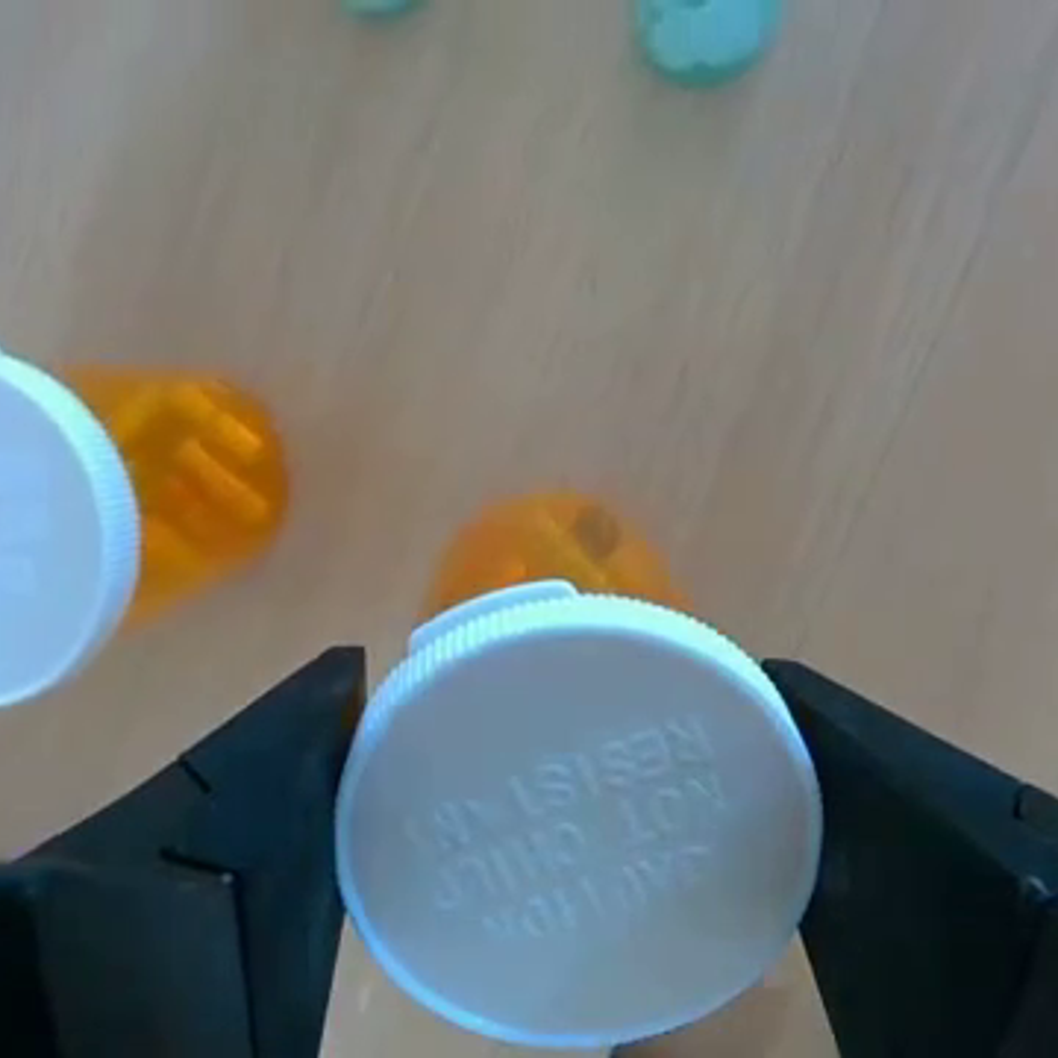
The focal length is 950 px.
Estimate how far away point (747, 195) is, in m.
0.15
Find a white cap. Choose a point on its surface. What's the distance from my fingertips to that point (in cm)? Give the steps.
Where the fingertips would meet: at (579, 703), depth ~ 11.0 cm
White cap: at (583, 797), depth ~ 8.6 cm
Ahead = object depth - fingertip depth = 8.6 - 11.0 = -2.4 cm
Right of the fingertips ~ -0.2 cm
Down from the fingertips ~ 0.5 cm
Distance = sqrt(ahead**2 + right**2 + down**2) = sqrt((-2.4)**2 + (-0.2)**2 + 0.5**2) = 2.5 cm
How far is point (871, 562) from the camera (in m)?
0.30
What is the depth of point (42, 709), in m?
0.20
